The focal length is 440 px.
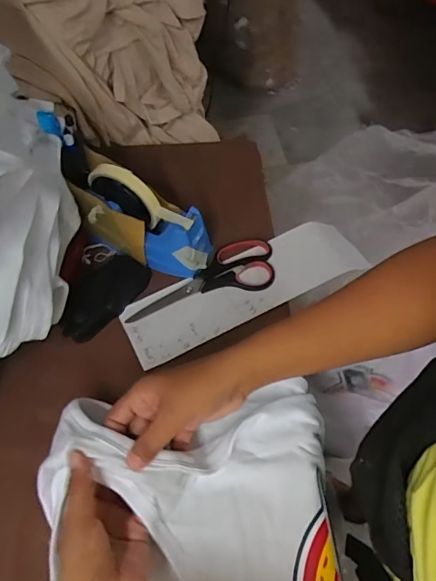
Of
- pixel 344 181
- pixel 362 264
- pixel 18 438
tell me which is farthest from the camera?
pixel 344 181

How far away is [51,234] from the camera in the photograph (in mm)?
413

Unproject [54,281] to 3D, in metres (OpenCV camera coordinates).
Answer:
(-0.154, -0.008, 0.419)

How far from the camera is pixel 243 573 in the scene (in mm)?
382

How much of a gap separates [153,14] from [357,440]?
2.852 feet

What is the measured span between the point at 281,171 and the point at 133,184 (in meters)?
1.266

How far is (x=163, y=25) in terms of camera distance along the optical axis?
2.003 ft

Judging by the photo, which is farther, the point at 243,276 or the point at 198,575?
the point at 243,276

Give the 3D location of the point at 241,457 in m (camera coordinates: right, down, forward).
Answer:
(0.022, 0.158, 0.419)

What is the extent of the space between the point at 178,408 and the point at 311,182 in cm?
64.9

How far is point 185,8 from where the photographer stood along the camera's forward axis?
2.044ft

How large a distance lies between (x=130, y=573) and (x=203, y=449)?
12.2 centimetres

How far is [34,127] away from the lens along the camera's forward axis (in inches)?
16.23

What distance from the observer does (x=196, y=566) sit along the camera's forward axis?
1.253 feet

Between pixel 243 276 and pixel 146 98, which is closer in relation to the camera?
pixel 243 276

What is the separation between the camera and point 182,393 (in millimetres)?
348

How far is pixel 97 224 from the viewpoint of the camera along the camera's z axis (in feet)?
1.667

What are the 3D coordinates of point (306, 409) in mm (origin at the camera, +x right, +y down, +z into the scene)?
(88, 120, 444)

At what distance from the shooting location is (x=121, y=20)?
57.7 centimetres

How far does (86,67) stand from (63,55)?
0.102 ft

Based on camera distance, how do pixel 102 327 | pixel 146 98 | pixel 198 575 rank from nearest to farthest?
pixel 198 575 → pixel 102 327 → pixel 146 98

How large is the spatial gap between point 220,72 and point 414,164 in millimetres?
1172

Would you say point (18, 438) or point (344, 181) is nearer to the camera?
point (18, 438)
